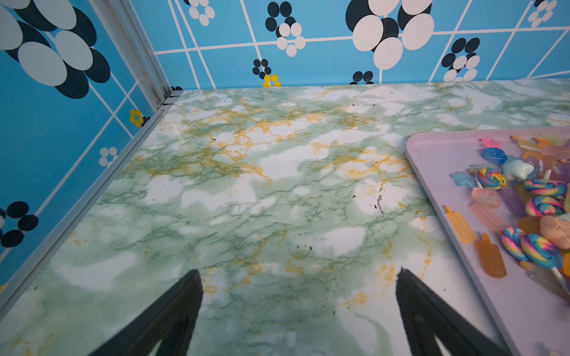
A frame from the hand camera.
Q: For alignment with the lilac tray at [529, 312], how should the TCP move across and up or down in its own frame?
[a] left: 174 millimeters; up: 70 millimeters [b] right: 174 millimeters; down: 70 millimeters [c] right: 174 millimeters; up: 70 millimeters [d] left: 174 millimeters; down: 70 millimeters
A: b
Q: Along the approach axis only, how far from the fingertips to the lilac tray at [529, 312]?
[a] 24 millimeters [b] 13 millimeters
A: a
